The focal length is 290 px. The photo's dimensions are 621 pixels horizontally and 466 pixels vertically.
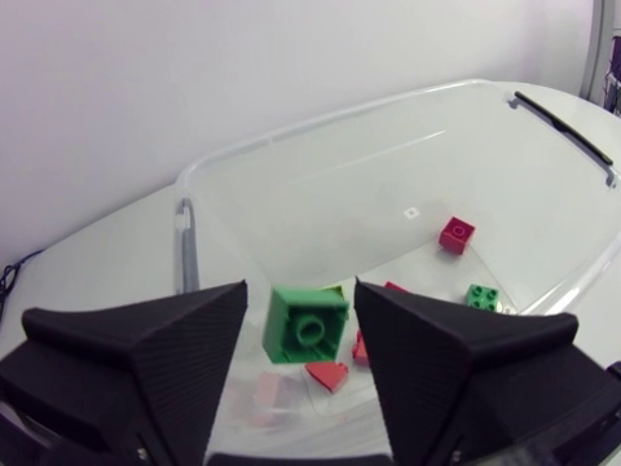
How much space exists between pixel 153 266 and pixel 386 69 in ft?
1.771

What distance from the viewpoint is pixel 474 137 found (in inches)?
9.42

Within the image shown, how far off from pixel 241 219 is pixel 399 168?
0.138m

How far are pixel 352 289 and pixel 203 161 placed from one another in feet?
0.646

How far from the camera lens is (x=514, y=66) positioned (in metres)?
0.604

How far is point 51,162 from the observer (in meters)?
0.354

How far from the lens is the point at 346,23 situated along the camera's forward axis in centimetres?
40.7

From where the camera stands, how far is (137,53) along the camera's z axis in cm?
31.8

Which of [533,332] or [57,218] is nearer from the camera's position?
[533,332]

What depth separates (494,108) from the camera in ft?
0.679

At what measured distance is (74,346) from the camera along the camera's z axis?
36 millimetres

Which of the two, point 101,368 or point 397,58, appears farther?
point 397,58

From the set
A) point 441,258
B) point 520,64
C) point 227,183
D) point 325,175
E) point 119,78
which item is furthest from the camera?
point 520,64

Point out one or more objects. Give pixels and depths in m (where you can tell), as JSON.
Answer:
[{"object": "red brick", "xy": [456, 233], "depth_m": 0.295}, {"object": "black latch", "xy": [560, 123]}, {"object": "green duplo brick", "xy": [308, 322]}, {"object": "clear container", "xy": [417, 106]}]

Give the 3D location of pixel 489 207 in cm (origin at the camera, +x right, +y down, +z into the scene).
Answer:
(23.6, -2.9, 33.4)

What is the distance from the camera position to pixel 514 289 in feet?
0.857

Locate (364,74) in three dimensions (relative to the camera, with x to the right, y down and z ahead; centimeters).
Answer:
(10.5, -29.8, 49.2)

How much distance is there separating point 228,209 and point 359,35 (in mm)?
425
